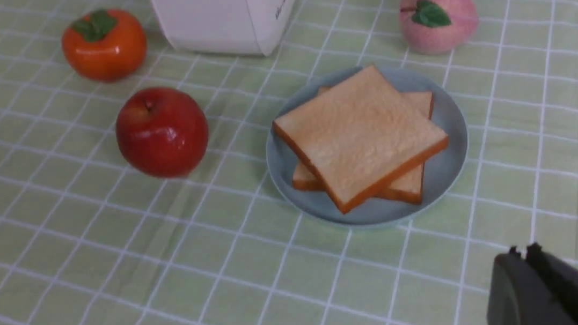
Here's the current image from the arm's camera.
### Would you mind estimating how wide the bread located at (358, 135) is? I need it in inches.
about 4.4 in

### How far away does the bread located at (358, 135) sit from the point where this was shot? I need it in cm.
about 43.2 cm

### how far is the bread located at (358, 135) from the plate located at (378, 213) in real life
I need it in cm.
about 7.1 cm

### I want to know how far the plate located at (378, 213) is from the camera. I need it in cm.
about 41.9 cm

